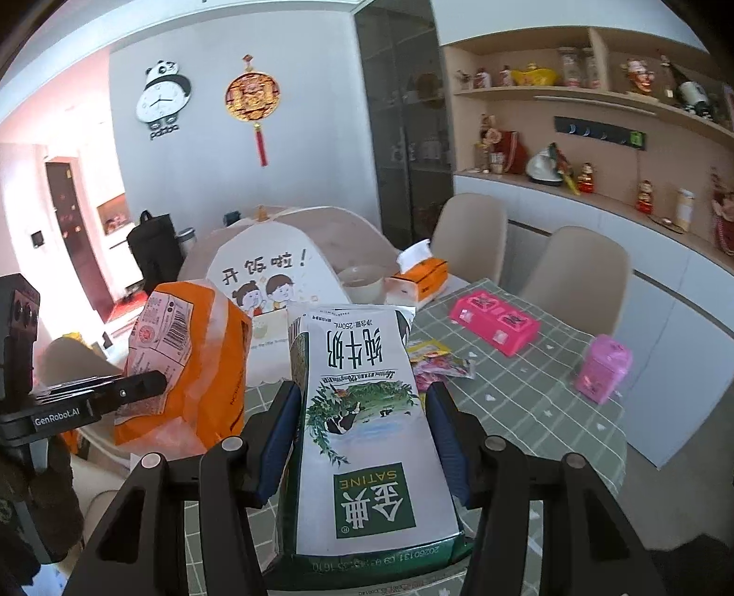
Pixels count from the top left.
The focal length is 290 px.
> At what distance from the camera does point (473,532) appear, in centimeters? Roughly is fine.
That's 24 centimeters.
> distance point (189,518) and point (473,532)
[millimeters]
The distance is about 390 millimeters.
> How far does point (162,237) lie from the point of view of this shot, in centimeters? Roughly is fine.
The camera is 74 centimeters from point (162,237).
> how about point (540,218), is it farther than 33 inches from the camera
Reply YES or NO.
YES.
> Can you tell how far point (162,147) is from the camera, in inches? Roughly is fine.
About 52 inches from the camera.
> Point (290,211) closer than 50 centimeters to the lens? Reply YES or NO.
NO.
